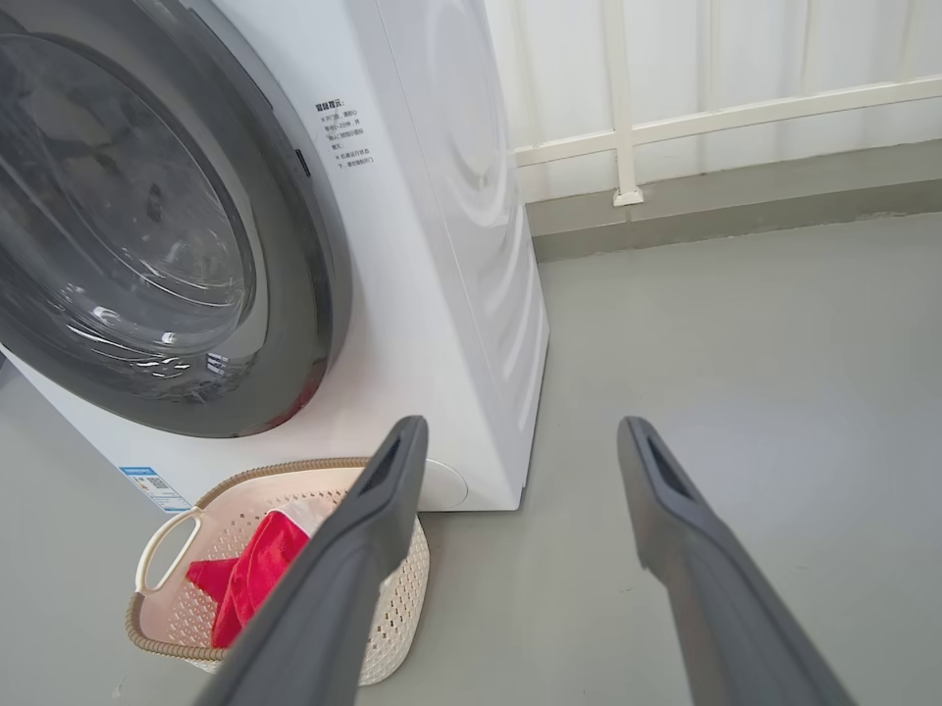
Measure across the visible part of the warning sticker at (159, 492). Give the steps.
Physical span ≈ 10.2 cm
Edges: (133, 467), (180, 511)
Span in the image = sqrt((180 - 133)^2 + (511 - 467)^2) = 64 px
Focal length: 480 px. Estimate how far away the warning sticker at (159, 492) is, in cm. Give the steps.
Distance from the camera = focal length * physical span / span in the image = 480 * 10.2 / 64 = 76.5 cm
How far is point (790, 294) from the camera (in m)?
0.949
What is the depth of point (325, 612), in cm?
6.6
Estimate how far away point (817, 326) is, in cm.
85.6
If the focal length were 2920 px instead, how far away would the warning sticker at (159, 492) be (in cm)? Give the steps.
Distance from the camera = focal length * physical span / span in the image = 2920 * 10.2 / 64 = 465.4 cm
